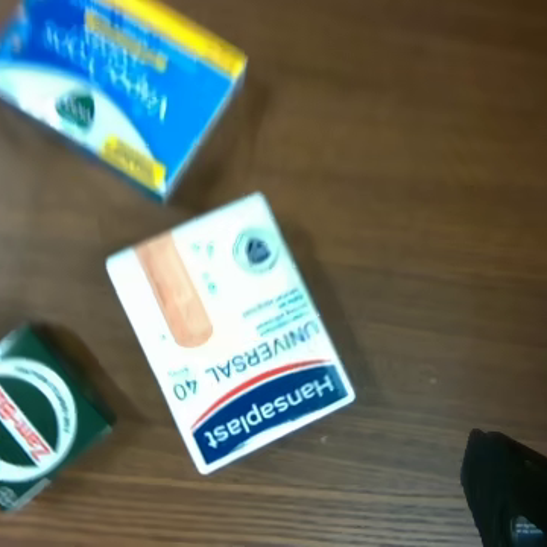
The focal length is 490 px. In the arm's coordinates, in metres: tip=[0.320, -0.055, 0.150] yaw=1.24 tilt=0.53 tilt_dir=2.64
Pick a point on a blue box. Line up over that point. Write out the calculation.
Blue box: pixel (111, 79)
Spot straight below the gripper: (211, 374)
Offset right in the picture ≈ -0.051 m
Offset up in the picture ≈ 0.143 m
Picture right, in the arm's axes = (cos(yaw), sin(yaw)) = (cos(1.24), sin(1.24)) = (0.325, 0.946)
Picture up, in the arm's axes = (-sin(yaw), cos(yaw)) = (-0.946, 0.325)
Move = offset right * picture right + offset up * picture up = -0.051 * (0.325, 0.946) + 0.143 * (-0.946, 0.325) = (-0.152, -0.002) m
New position = tip + move = (0.320, -0.055) + (-0.152, -0.002) = (0.168, -0.057) m
Distance to move = sqrt((-0.152)^2 + (-0.002)^2) = 0.152 m
Already lined up (within 0.02 m)? 0.152 >= 0.02, so no
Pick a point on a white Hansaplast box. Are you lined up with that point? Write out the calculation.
White Hansaplast box: pixel (231, 335)
Spot straight below the gripper: (211, 374)
Offset right in the picture ≈ 0.010 m
Offset up in the picture ≈ 0.017 m
Picture right, in the arm's axes = (cos(yaw), sin(yaw)) = (cos(1.24), sin(1.24)) = (0.325, 0.946)
Picture up, in the arm's axes = (-sin(yaw), cos(yaw)) = (-0.946, 0.325)
Move = offset right * picture right + offset up * picture up = 0.010 * (0.325, 0.946) + 0.017 * (-0.946, 0.325) = (-0.013, 0.015) m
New position = tip + move = (0.320, -0.055) + (-0.013, 0.015) = (0.307, -0.040) m
Distance to move = sqrt((-0.013)^2 + 0.015^2) = 0.01985 m
Lined up (within 0.02 m)? 0.01985 < 0.02, so yes
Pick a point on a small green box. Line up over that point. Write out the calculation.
Small green box: pixel (20, 418)
Spot straight below the gripper: (211, 374)
Offset right in the picture ≈ -0.087 m
Offset up in the picture ≈ -0.023 m
Picture right, in the arm's axes = (cos(yaw), sin(yaw)) = (cos(1.24), sin(1.24)) = (0.325, 0.946)
Picture up, in the arm's axes = (-sin(yaw), cos(yaw)) = (-0.946, 0.325)
Move = offset right * picture right + offset up * picture up = -0.087 * (0.325, 0.946) + (-0.023) * (-0.946, 0.325) = (-0.007, -0.090) m
New position = tip + move = (0.320, -0.055) + (-0.007, -0.090) = (0.313, -0.145) m
Distance to move = sqrt((-0.007)^2 + (-0.090)^2) = 0.090 m
Already lined up (within 0.02 m)? 0.090 >= 0.02, so no
